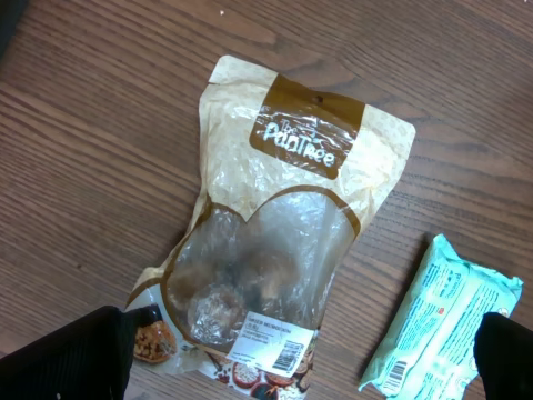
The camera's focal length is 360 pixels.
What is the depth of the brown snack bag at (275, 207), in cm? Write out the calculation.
Physical span ≈ 20.8 cm
Opposite edges: (215, 378), (317, 92)
Apparent span = √((317 - 215)² + (378 - 92)²) = 304 px
Distance = focal length × physical span / apparent span = 360 × 20.8 / 304 = 24.6 cm
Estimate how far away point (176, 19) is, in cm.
26.4
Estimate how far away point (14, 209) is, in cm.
25.6
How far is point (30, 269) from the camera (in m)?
0.258
